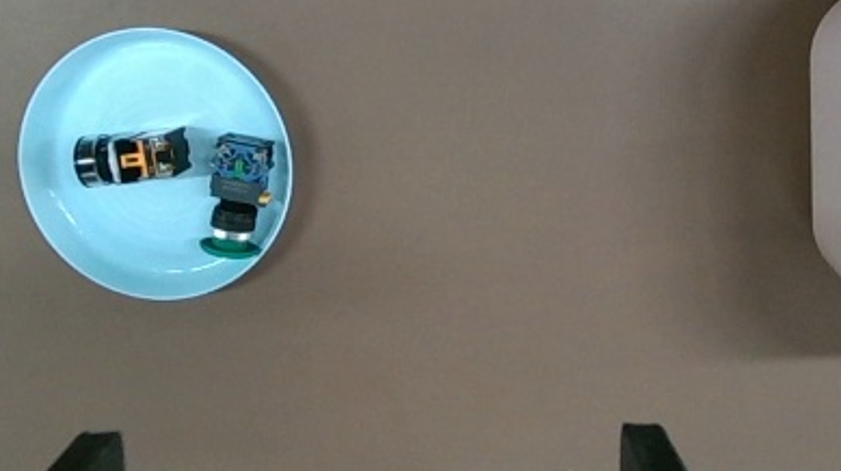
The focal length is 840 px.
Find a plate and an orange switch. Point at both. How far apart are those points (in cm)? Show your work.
Plate: at (81, 245), depth ~ 58.3 cm
Orange switch: at (132, 158), depth ~ 53.9 cm
Gap across the image ~ 8.1 cm
Depth gap = 58.3 - 53.9 = 4.4 cm
Straight-line distance = sqrt(gap across the image**2 + depth gap**2) = sqrt(8.1**2 + 4.4**2) = 9.2 cm
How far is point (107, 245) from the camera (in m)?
0.586
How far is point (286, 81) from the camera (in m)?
0.562
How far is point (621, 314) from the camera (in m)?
0.577
